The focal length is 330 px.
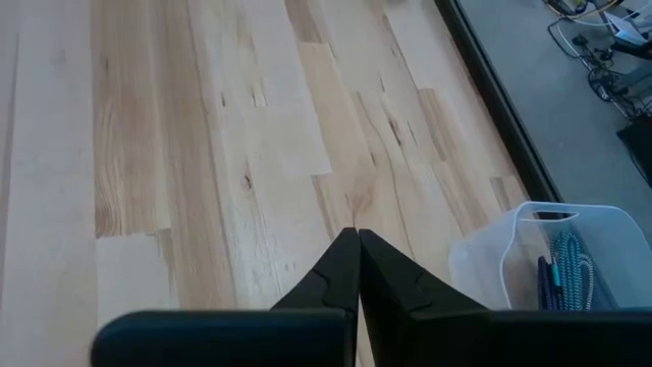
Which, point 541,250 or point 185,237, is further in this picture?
point 541,250

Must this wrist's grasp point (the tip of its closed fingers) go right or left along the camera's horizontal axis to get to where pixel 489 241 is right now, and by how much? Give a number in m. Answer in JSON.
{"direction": "right", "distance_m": 0.116}

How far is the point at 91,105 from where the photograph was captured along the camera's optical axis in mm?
241

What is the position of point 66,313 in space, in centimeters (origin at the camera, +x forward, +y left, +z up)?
(18.9, 14.9, -7.3)

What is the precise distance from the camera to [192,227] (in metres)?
0.231

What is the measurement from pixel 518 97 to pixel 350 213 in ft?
7.136

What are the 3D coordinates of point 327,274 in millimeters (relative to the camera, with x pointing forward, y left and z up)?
(72, 0, -19)

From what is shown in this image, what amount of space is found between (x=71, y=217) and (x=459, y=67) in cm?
42.6

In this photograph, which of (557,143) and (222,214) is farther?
(557,143)

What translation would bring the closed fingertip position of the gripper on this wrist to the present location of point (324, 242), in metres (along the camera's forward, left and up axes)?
(0.152, 0.012, -0.026)

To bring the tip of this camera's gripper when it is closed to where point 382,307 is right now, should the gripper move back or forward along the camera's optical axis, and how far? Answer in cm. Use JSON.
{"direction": "back", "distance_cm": 3.5}

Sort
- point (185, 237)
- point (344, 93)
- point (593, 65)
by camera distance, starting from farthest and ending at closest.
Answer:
point (593, 65)
point (344, 93)
point (185, 237)

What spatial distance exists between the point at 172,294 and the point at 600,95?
3.100m

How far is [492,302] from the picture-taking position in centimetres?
24.3

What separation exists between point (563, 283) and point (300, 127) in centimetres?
26.3

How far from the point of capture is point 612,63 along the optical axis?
8.351 ft

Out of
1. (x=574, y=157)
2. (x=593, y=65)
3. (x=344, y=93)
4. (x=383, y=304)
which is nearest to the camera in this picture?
(x=383, y=304)

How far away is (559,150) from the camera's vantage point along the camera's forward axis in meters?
1.948

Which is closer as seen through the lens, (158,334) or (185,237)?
(158,334)

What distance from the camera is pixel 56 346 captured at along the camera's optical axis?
182 millimetres

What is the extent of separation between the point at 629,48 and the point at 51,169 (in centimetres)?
362.3

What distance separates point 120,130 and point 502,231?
28.9 cm

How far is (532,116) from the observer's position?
1995 mm

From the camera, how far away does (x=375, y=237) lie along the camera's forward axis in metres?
0.100

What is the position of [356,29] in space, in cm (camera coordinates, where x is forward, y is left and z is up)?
(37.8, -3.3, 17.9)

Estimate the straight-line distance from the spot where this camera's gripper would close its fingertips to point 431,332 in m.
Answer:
0.060

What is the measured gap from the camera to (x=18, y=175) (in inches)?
8.18
